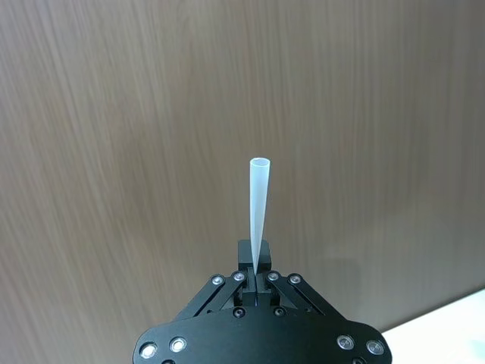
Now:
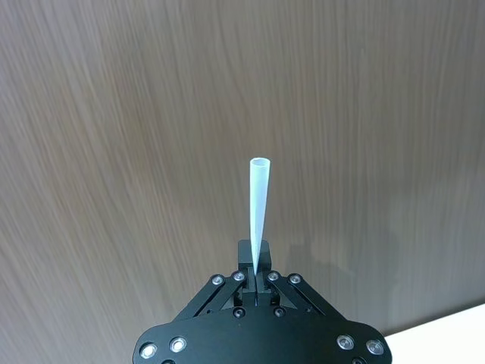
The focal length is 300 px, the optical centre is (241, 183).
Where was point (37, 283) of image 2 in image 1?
[46, 325]
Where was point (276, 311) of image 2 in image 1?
on the gripper
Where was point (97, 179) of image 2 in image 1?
[101, 240]
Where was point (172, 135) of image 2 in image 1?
[160, 206]
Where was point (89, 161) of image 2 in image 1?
[96, 227]
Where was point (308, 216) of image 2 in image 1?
hidden
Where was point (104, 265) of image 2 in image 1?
[102, 306]
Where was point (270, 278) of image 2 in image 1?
on the gripper
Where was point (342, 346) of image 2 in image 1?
on the gripper
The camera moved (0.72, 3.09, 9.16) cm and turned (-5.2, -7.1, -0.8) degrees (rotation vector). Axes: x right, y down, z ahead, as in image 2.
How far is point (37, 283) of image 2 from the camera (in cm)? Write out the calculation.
In image 1: (46, 325)
Lens distortion: small
Without the rotation = (46, 325) rotated by (5.2, 7.1, 0.8) degrees = (99, 283)
Disparity in x = 99 - 37 = 62 px
Pixels from centre = 99 - 241 = -142 px
Depth = (focal length * move right - pixels from centre * move ahead) / disparity = (300 * 0.72 - (-142) * 9.16) / 62 = (216 - (-1300.72)) / 62 = 1516.72 / 62 = 24.5 cm
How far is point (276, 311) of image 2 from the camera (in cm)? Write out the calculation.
In image 1: it moves with the camera, so can't triangulate
Depth ~ 12.8 cm
